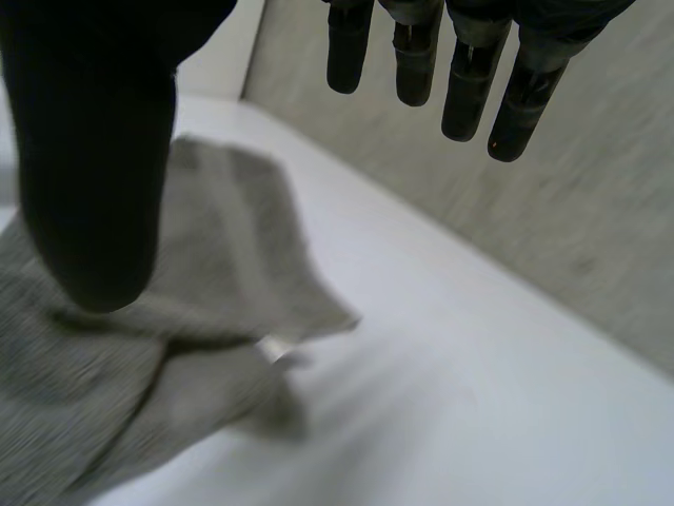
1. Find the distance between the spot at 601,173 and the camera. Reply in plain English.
Relative to the camera, the spot at 601,173 sits at a depth of 0.567 m.
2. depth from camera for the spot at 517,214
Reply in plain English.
By my estimate, the spot at 517,214 is 0.640 m from the camera.
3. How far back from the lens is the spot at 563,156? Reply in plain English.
From the lens, the spot at 563,156 is about 0.590 m away.
